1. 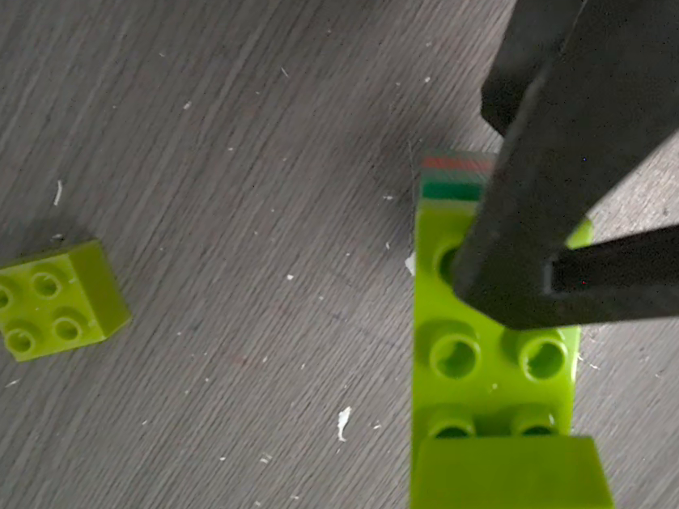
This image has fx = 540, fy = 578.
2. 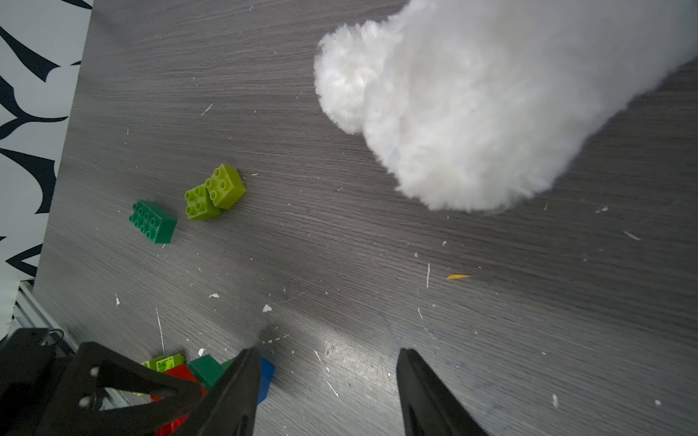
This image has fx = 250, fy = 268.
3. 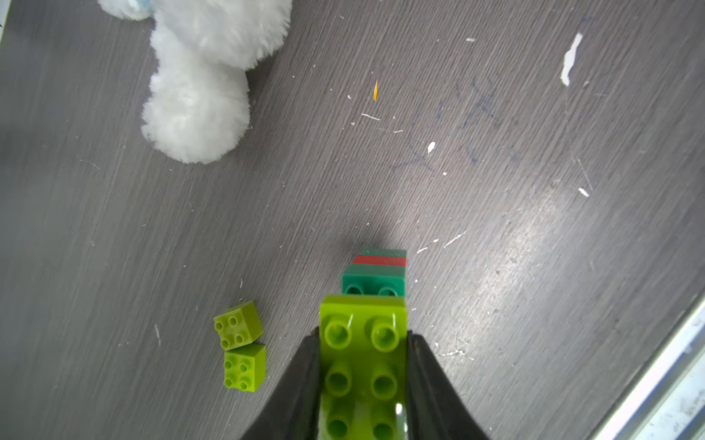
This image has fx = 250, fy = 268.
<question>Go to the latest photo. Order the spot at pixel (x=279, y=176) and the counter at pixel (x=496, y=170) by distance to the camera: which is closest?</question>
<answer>the counter at pixel (x=496, y=170)</answer>
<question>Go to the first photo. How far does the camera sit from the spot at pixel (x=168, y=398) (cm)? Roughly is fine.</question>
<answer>25 cm</answer>
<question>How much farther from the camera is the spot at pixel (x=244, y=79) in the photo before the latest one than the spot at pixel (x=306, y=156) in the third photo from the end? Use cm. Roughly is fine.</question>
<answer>7 cm</answer>
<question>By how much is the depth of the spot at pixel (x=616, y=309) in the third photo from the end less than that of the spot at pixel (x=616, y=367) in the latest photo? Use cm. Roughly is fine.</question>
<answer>11 cm</answer>
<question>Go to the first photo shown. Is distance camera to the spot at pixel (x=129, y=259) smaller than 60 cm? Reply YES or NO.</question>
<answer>YES</answer>
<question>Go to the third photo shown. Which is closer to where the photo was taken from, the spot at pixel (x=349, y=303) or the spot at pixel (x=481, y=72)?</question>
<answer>the spot at pixel (x=349, y=303)</answer>
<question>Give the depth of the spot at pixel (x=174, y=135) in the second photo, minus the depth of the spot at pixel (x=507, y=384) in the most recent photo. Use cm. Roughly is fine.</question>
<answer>13 cm</answer>
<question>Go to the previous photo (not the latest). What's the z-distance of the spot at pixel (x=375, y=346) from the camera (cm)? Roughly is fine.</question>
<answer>20 cm</answer>
